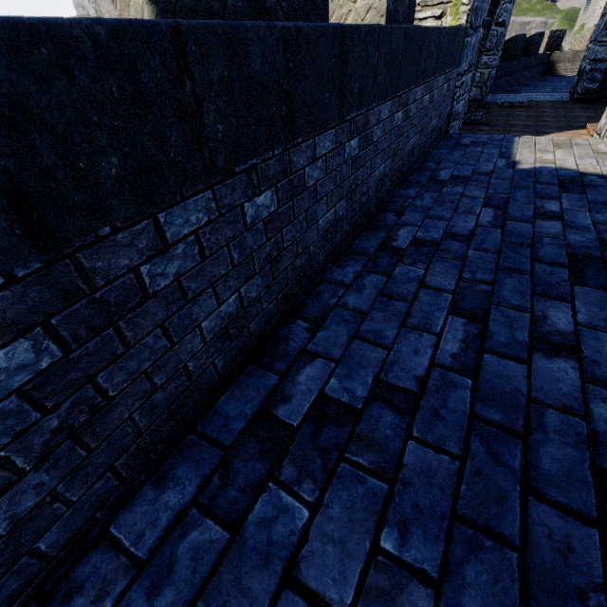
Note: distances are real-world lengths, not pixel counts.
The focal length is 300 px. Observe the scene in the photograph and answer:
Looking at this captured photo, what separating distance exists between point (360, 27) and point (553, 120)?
988cm

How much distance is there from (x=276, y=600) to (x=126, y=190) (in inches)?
64.0

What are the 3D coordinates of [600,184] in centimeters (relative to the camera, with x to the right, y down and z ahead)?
(383, -154, 391)

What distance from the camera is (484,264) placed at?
274 cm

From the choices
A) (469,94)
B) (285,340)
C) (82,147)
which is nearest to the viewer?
(82,147)

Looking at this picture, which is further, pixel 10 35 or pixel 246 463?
pixel 246 463

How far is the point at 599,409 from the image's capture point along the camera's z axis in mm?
1634

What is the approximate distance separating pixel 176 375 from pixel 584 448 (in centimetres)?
205

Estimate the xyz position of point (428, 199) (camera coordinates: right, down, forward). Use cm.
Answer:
(160, -133, 388)

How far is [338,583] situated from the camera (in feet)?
3.88

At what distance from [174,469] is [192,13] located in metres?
2.93

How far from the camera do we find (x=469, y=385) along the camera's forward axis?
1.80 m

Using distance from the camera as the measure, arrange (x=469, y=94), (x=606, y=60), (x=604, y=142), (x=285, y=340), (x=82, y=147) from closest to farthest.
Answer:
(x=82, y=147) → (x=285, y=340) → (x=604, y=142) → (x=606, y=60) → (x=469, y=94)

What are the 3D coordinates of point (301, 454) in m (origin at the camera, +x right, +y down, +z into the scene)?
(-0.01, 0.78, 1.57)

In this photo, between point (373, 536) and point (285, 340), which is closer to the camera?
point (373, 536)

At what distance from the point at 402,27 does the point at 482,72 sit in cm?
1187

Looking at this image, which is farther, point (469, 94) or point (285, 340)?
point (469, 94)

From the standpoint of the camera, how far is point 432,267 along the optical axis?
2744 mm

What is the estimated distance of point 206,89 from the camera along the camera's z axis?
4.03 feet

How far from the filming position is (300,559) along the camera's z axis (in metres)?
1.25

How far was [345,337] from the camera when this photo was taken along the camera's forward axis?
7.07 feet

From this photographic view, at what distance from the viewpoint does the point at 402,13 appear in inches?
169

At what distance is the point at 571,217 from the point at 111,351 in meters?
4.36
